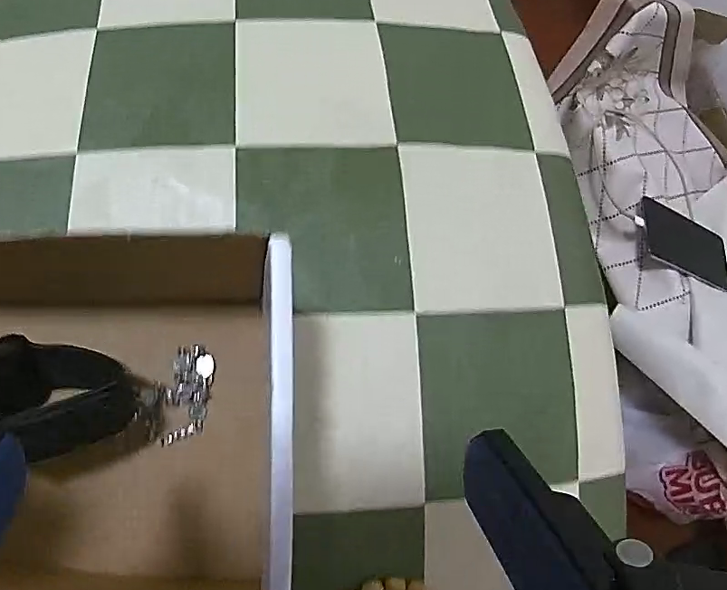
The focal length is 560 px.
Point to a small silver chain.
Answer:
(189, 392)

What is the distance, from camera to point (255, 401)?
21.4cm

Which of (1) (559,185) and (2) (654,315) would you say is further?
(2) (654,315)

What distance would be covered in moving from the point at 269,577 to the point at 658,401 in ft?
1.98

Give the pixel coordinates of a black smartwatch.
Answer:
(40,392)

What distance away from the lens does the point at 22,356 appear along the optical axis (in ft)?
0.59

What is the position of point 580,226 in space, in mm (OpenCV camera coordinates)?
(111, -33, 266)

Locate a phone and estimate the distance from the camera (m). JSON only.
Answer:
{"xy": [687, 242], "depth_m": 0.572}

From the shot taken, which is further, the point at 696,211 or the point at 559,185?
the point at 696,211

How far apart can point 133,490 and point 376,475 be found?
0.10 m

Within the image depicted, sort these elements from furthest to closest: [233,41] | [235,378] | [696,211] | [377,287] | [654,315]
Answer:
1. [696,211]
2. [654,315]
3. [233,41]
4. [377,287]
5. [235,378]

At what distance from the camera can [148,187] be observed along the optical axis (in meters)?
0.23

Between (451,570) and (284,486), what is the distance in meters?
0.11

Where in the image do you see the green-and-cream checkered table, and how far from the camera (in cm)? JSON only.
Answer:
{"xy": [248, 98], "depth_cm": 25.1}

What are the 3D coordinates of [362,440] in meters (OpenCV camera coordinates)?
(0.001, 0.058, 0.220)

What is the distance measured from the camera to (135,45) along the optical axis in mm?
249

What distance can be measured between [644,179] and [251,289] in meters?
0.55

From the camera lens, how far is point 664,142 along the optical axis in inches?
24.47

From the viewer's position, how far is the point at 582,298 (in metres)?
0.26

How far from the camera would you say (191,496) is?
20.0 centimetres

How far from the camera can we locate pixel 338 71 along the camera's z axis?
0.26 meters
